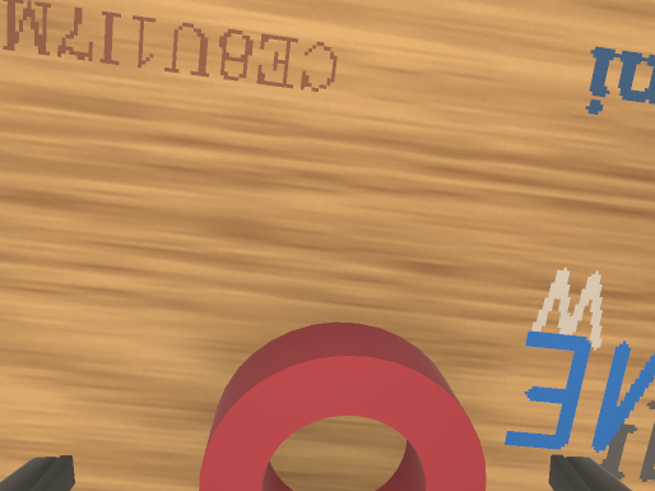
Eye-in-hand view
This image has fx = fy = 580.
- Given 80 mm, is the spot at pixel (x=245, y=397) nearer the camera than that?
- no
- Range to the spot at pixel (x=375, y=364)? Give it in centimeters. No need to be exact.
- The spot at pixel (x=375, y=364) lies at roughly 11 cm from the camera.
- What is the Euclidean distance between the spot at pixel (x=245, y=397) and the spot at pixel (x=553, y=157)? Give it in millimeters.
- The straight-line distance between the spot at pixel (x=245, y=397) and the spot at pixel (x=553, y=157) is 78 mm.
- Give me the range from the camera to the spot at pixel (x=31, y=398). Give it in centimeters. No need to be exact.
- The distance from the camera to the spot at pixel (x=31, y=398) is 12 cm.
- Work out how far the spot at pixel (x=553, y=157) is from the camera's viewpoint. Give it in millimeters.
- Measured from the camera, the spot at pixel (x=553, y=157) is 121 mm away.
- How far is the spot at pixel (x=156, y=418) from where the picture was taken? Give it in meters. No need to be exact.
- The camera is separated from the spot at pixel (x=156, y=418) by 0.13 m.
